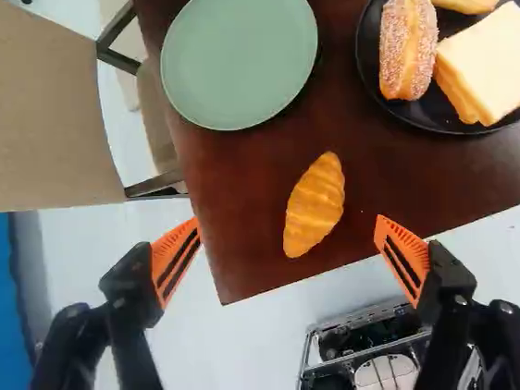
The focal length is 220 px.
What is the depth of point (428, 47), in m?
0.25
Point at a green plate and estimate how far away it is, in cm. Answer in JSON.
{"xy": [239, 53], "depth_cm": 35.0}
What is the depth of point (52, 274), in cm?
131.8
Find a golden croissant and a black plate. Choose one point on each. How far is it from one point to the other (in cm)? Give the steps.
Golden croissant: pixel (315, 205), depth ≈ 26.5 cm
Black plate: pixel (446, 123), depth ≈ 28.3 cm
Gap across the image ≈ 20.0 cm
Depth gap = 28.3 − 26.5 = 1.8 cm
Distance = √(gap across the image² + depth gap²) = √(20.0² + 1.8²) = 20.1 cm
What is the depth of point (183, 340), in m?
1.11
